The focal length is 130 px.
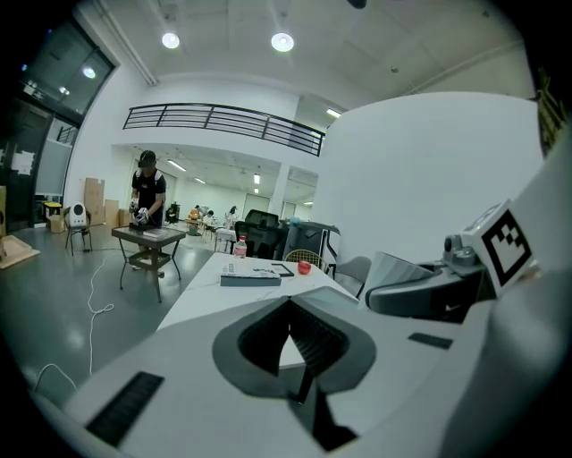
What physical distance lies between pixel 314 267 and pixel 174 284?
175.7 centimetres

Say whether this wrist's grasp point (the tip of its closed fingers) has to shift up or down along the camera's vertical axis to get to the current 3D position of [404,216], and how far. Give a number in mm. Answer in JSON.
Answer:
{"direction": "up", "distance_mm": 191}

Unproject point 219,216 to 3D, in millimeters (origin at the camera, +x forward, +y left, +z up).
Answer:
(4818, 2570, 552)

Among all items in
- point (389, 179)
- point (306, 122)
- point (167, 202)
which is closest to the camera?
point (389, 179)

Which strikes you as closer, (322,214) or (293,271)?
(293,271)

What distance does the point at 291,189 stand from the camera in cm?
463.1

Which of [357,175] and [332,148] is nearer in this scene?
[357,175]

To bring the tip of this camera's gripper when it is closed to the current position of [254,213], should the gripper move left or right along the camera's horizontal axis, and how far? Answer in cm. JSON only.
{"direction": "left", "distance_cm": 32.0}

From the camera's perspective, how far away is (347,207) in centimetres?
192.5

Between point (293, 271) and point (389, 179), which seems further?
point (389, 179)

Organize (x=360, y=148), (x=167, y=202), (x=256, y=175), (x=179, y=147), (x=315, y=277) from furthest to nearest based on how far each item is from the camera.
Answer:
(x=167, y=202) > (x=256, y=175) > (x=179, y=147) > (x=360, y=148) > (x=315, y=277)

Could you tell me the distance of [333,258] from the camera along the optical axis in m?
1.694

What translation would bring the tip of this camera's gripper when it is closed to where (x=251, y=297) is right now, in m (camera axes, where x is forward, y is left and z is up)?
(0.326, 0.131, -0.181)

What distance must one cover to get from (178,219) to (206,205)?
1556 millimetres

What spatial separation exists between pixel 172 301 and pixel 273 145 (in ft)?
11.228

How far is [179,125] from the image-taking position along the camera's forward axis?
2408mm

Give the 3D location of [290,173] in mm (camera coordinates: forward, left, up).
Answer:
(3616, -115, 1615)

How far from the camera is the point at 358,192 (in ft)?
5.631

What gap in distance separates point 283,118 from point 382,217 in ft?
11.205

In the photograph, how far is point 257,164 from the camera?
3.661 meters

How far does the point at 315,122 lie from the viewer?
10.392 feet

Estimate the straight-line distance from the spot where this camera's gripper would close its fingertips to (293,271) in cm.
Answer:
68.2

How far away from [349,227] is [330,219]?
55.3cm

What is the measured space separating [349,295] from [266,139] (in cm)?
347.2

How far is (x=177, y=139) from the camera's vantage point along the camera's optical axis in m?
2.360

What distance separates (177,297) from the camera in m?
1.176

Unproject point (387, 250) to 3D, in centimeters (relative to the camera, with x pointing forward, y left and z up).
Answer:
(117.2, -101.6, -19.8)
